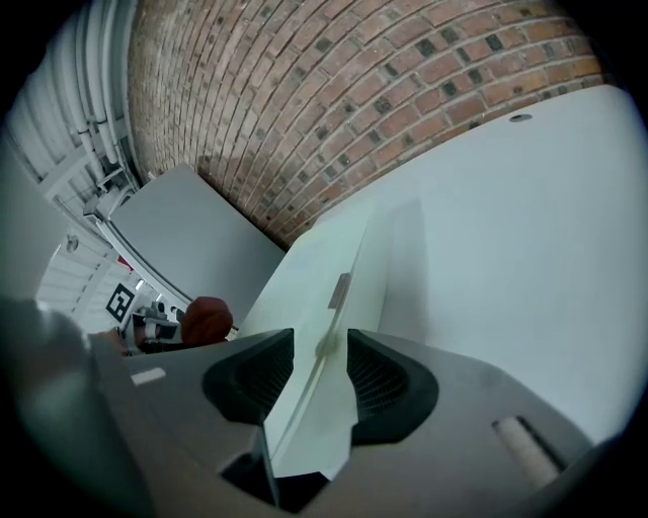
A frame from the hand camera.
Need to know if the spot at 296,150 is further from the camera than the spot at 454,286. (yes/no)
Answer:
yes
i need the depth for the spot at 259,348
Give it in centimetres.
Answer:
6.8 cm
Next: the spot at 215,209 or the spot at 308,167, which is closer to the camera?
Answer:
the spot at 308,167
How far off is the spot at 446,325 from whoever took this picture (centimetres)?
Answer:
11.1 cm
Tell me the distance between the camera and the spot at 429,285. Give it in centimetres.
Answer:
14.7 cm
